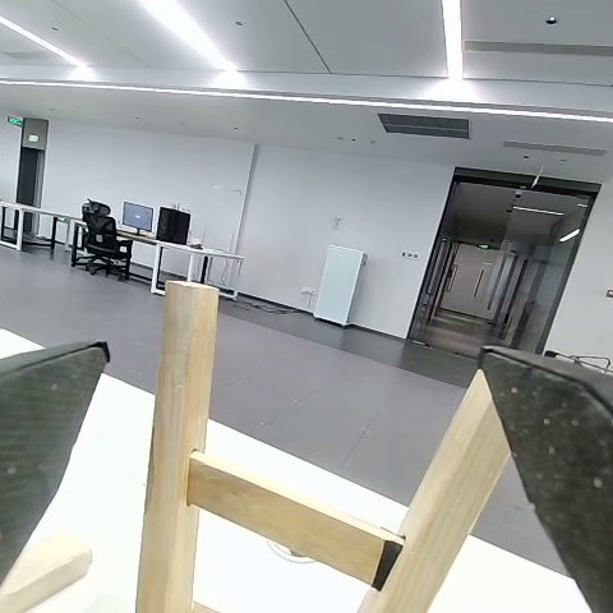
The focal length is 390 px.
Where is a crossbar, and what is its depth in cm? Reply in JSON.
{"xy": [287, 510], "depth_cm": 18.3}
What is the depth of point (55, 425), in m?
0.075
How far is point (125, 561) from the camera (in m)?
0.296
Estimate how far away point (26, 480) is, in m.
0.066
